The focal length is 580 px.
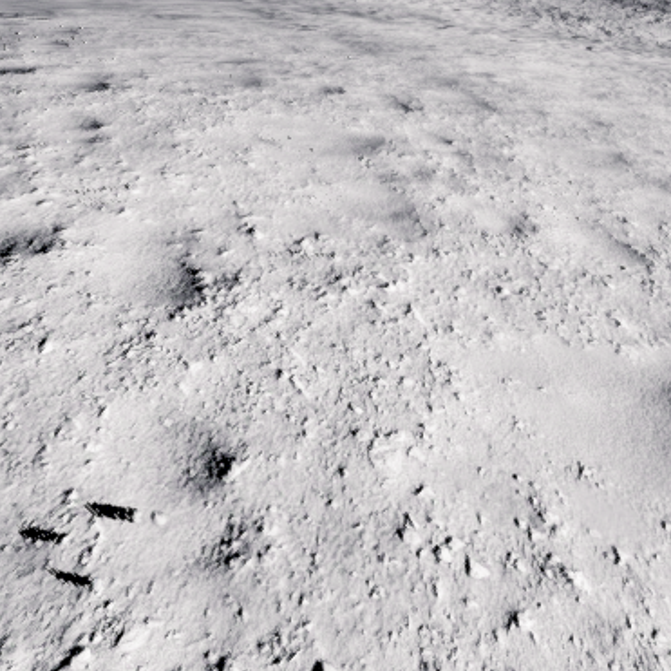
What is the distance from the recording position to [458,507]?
2.69 metres

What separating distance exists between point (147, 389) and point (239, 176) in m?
2.71

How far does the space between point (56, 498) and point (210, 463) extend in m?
0.62

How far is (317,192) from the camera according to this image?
5.02 meters

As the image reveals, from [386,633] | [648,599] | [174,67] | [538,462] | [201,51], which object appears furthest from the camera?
[201,51]

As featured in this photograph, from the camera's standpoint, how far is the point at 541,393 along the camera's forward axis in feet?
11.3

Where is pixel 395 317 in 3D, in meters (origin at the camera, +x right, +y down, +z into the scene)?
(0.38, -0.13, 3.75)

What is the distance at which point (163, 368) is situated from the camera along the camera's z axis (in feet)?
9.72

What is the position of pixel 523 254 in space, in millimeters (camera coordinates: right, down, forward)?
(1586, -713, 4932)

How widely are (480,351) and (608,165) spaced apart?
5.67 metres

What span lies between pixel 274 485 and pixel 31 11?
488 inches

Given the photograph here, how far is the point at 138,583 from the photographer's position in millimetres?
2127

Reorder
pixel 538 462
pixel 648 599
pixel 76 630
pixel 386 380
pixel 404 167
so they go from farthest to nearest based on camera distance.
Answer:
pixel 404 167 > pixel 386 380 > pixel 538 462 > pixel 648 599 > pixel 76 630

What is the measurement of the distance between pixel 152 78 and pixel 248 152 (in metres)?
2.63

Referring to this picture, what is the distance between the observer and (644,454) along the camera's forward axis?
3.22 m

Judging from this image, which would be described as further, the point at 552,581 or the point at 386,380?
the point at 386,380

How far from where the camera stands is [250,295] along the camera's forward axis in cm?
361

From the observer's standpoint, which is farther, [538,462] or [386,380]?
[386,380]

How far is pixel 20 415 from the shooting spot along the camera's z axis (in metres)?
2.55

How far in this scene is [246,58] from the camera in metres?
9.28

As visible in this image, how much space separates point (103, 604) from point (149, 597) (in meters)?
0.15

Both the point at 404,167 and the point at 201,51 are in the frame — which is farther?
the point at 201,51

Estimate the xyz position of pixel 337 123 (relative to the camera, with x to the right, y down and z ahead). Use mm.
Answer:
(15, -2558, 6718)
